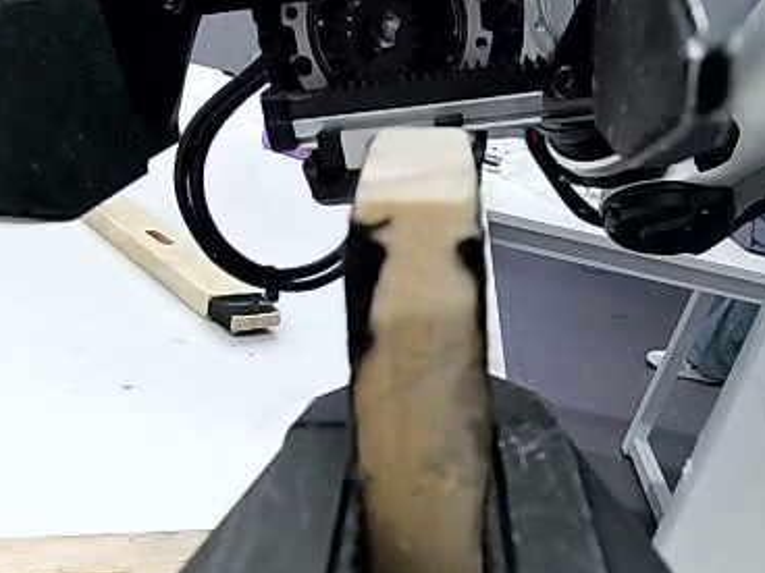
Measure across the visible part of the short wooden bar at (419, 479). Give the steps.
Actual span ≈ 1.4 cm
Opposite edges: (357, 481), (490, 477)
Apparent span = √((490 − 357)² + (481 − 477)²) = 133 px
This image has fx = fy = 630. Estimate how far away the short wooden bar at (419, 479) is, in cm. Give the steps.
Depth = focal length × actual span / apparent span = 630 × 1.4 / 133 = 6.6 cm
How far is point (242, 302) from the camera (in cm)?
40.4
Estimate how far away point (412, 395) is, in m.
0.07
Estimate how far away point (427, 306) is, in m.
0.07
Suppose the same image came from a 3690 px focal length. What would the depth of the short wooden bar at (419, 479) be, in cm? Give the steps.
Depth = focal length × actual span / apparent span = 3690 × 1.4 / 133 = 38.8 cm
